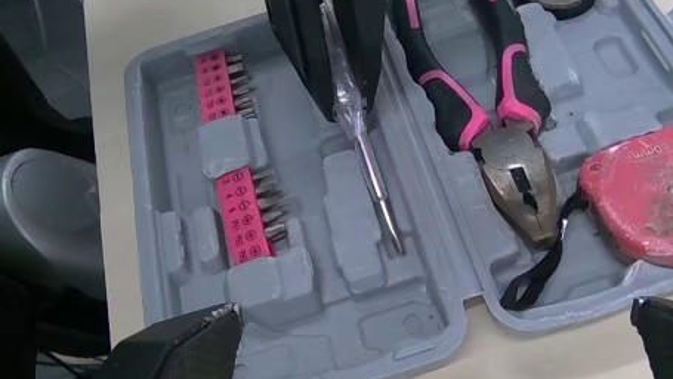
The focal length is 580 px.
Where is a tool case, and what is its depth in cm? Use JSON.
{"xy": [346, 319], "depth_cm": 22.7}
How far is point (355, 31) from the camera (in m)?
0.221
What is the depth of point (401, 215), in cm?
23.7
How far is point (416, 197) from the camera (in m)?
0.234
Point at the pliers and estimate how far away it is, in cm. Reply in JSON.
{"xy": [512, 159], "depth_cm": 23.9}
